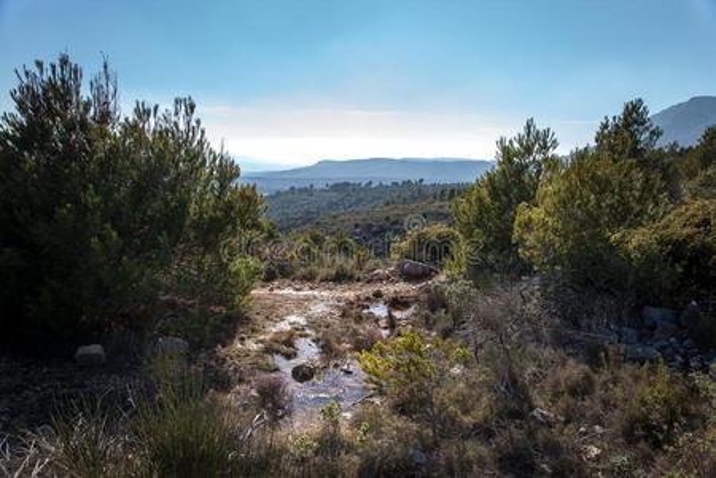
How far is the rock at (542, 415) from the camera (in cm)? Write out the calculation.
Edge pixels: (531, 410), (551, 420)
Real size ≈ 21.8 cm
Size in the image = sqrt((551 - 531)^2 + (420 - 410)^2) = 22 px
Focal length ≈ 370 px
Depth = focal length * real size / size in the image = 370 * 21.8 / 22 = 366.6 cm
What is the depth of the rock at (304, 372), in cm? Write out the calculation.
Edge pixels: (291, 372), (315, 372)
Real size ≈ 35.3 cm
Size in the image = 315 - 291 = 24 px
Depth = focal length * real size / size in the image = 370 * 35.3 / 24 = 544.2 cm
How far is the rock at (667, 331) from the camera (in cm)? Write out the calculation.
Edge pixels: (654, 331), (679, 331)
Real size ≈ 30.4 cm
Size in the image = 679 - 654 = 25 px
Depth = focal length * real size / size in the image = 370 * 30.4 / 25 = 449.9 cm
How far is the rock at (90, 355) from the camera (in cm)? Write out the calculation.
Edge pixels: (74, 354), (105, 354)
Real size ≈ 38.3 cm
Size in the image = 105 - 74 = 31 px
Depth = focal length * real size / size in the image = 370 * 38.3 / 31 = 457.1 cm
